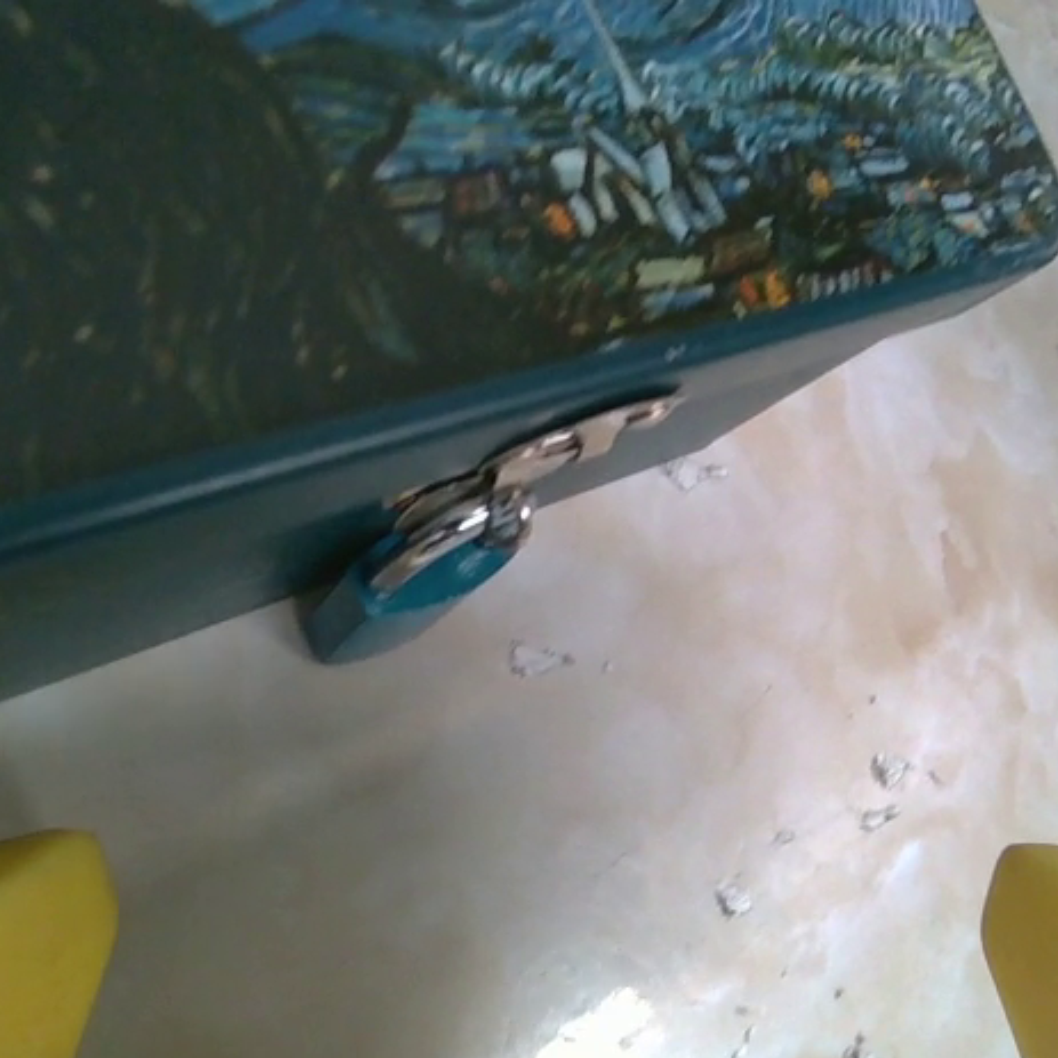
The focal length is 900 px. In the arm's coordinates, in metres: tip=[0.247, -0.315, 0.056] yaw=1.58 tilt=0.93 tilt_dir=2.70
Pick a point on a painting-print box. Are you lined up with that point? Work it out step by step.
Painting-print box: at (172, 275)
Where the gripper would land if it went straight down: (400, 883)
Error right in the image ≈ -0.048 m
Error up in the image ≈ 0.036 m
Image right, in the arm's axes = (cos(yaw), sin(yaw)) = (cos(1.58), sin(1.58)) = (-0.009, 1.000)
Image up, in the arm's axes = (-sin(yaw), cos(yaw)) = (-1.000, -0.009)
Move = error right × image right + error up × image up = -0.048 × (-0.009, 1.000) + 0.036 × (-1.000, -0.009) = (-0.036, -0.048) m
Target = tip + move = (0.247, -0.315) + (-0.036, -0.048) = (0.211, -0.363) m
Length of the move = √((-0.036)² + (-0.048)²) = 0.060 m
Lined up (within 0.02 m)? 0.060 ≥ 0.02, so no
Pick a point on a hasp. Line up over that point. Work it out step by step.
Hasp: at (570, 442)
Where the gripper would land if it went straight down: (400, 883)
Error right in the image ≈ -0.011 m, ignoring height (the point only appears right of the landing spot because of the viewpoint)
Error up in the image ≈ 0.039 m
Image right, in the arm's axes = (cos(yaw), sin(yaw)) = (cos(1.58), sin(1.58)) = (-0.009, 1.000)
Image up, in the arm's axes = (-sin(yaw), cos(yaw)) = (-1.000, -0.009)
Move = error right × image right + error up × image up = -0.011 × (-0.009, 1.000) + 0.039 × (-1.000, -0.009) = (-0.039, -0.011) m
Target = tip + move = (0.247, -0.315) + (-0.039, -0.011) = (0.208, -0.326) m
Length of the move = √((-0.039)² + (-0.011)²) = 0.041 m
Lined up to begin with (within 0.02 m)? 0.041 ≥ 0.02, so no
